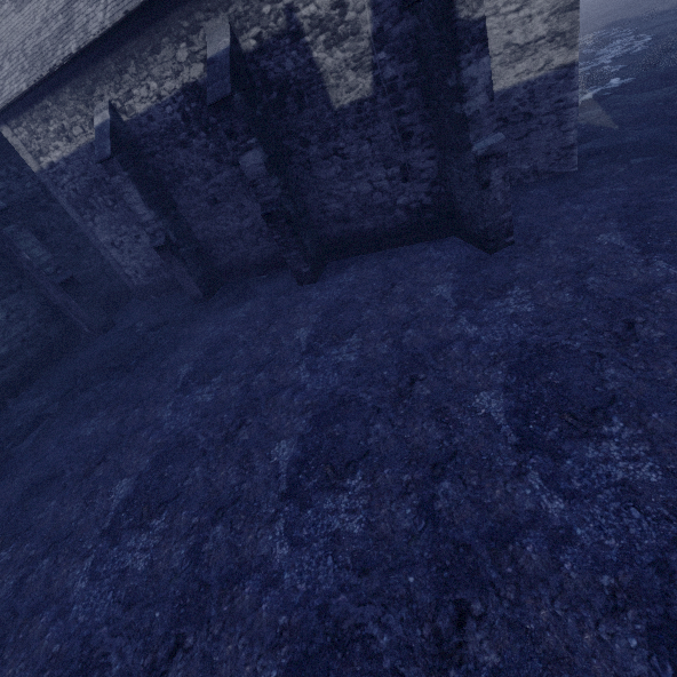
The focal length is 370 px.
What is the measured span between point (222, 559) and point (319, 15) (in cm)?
997

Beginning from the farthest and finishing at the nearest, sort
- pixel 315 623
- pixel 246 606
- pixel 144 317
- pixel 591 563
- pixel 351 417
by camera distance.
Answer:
pixel 144 317 → pixel 351 417 → pixel 246 606 → pixel 315 623 → pixel 591 563

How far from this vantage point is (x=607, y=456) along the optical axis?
413cm

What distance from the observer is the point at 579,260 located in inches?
276

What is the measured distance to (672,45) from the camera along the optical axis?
1497 cm

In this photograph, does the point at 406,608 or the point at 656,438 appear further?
the point at 656,438

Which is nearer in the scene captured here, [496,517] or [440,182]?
[496,517]

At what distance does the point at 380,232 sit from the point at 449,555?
8.24 meters

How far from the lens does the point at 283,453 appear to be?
6.01 m

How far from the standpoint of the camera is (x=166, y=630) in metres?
4.47

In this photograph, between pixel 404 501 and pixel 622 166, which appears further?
pixel 622 166

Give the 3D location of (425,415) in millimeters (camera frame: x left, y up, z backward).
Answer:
(-1337, -1177, -5522)

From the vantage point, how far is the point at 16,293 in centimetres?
1253

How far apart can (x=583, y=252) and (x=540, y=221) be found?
6.05 ft

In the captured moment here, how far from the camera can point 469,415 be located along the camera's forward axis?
524 centimetres

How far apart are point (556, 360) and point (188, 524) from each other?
611 cm

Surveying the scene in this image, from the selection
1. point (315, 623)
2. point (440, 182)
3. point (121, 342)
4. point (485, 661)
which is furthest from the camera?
point (121, 342)

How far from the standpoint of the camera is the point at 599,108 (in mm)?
13127

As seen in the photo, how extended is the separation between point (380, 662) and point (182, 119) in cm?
1182

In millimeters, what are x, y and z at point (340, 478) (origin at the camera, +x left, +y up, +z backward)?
(-32, -2016, -5226)

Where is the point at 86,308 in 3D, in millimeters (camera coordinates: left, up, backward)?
(9056, 1080, -13348)

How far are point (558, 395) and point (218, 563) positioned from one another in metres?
5.15

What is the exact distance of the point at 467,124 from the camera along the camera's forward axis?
692 cm
